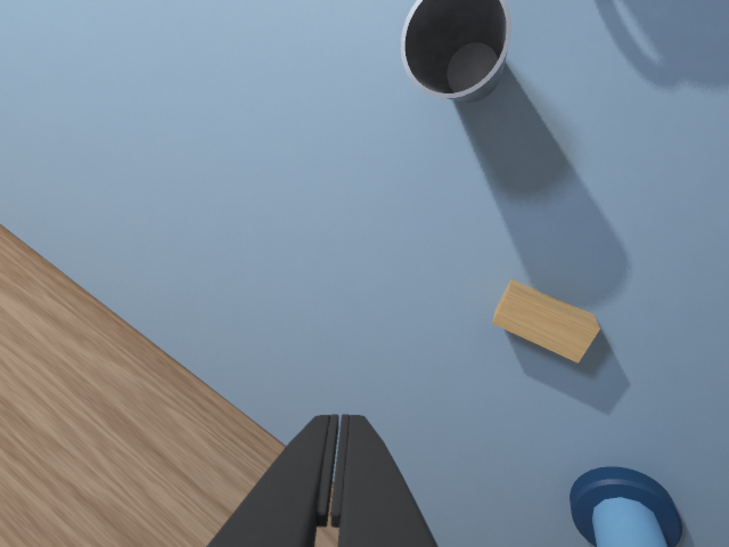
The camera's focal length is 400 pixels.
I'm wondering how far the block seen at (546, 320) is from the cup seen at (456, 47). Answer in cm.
24.5 centimeters

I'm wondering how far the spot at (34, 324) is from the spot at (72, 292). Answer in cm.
8.6 centimeters

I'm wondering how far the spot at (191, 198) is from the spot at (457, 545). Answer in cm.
53.5 centimeters

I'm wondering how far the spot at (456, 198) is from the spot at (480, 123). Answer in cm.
6.9 centimeters

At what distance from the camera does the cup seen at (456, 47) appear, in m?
0.336 meters

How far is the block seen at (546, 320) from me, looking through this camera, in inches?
13.4 inches

